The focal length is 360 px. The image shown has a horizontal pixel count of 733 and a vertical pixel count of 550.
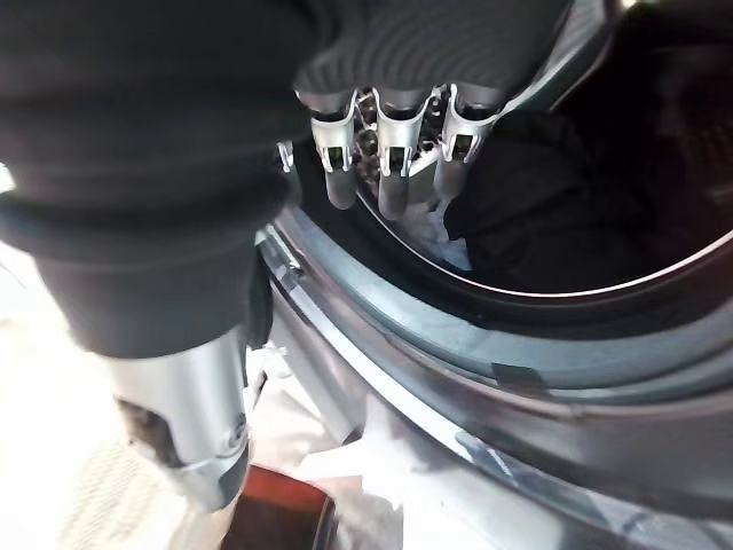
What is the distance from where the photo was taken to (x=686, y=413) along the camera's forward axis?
0.099 meters

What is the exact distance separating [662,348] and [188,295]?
0.126 meters

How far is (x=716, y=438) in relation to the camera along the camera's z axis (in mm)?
95

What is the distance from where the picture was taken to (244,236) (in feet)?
0.201

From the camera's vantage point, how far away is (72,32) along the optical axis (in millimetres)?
37

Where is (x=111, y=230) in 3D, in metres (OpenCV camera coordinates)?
(-0.033, -0.009, 0.051)

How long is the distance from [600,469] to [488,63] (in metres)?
0.120

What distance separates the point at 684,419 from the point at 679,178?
0.146 m

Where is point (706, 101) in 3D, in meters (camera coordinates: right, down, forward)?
(0.179, -0.096, 0.178)

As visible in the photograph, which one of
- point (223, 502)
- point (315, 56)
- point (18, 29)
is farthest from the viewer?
point (223, 502)

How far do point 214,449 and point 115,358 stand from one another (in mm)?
30

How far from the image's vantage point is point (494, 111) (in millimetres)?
120

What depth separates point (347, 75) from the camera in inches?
2.70

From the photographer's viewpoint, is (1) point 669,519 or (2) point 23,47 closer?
(2) point 23,47

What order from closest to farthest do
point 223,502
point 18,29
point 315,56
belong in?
1. point 18,29
2. point 315,56
3. point 223,502

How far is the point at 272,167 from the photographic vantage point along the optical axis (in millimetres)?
63

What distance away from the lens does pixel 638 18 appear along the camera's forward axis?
19.0cm

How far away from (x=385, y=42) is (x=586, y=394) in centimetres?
11.4

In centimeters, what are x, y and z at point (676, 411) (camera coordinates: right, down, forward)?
(9.2, 3.3, 10.1)

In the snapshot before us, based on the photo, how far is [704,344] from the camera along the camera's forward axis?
0.098m
